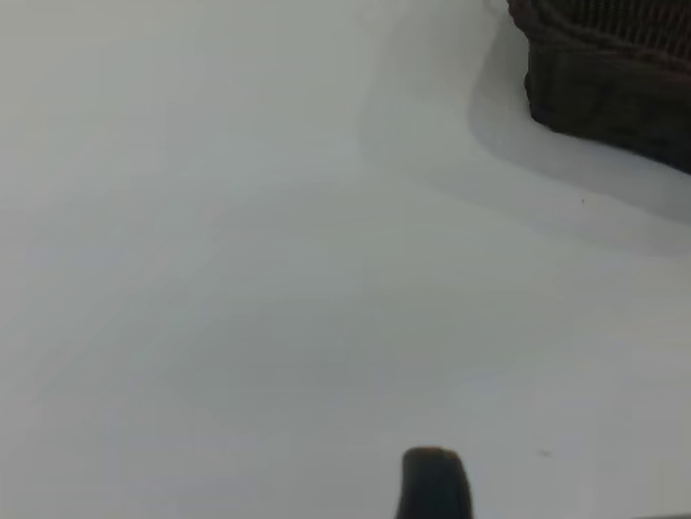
The surface at (677, 380) vs the surface at (181, 75): is the first one farther from the camera? Answer yes or no.

no

Compute the depth of the surface at (339, 456) in camera coordinates. In inches, please. A rough figure will do. Tell me briefly.

The camera is 19 inches from the surface at (339, 456).

What's the camera's distance to the surface at (302, 377)? In inches, please. A rough figure will do. Tell me briefly.

The surface at (302, 377) sits about 20 inches away.

Compute the norm of the vector from the surface at (339, 456) to the surface at (677, 380). In inches, please. A rough figure will do. Tell me briefly.

Around 7 inches, point to point.

Depth to the surface at (111, 8), please. In inches, please. A rough figure will do. Tell me briefly.

It's about 24 inches away.

The surface at (111, 8) from the surface at (345, 173), distance? In inches, please. A rough figure will do. Tell me briefly.

Close to 8 inches.

Find the depth of the surface at (345, 173). In inches, please. A rough figure will do. Tell me briefly.

The depth is 22 inches.

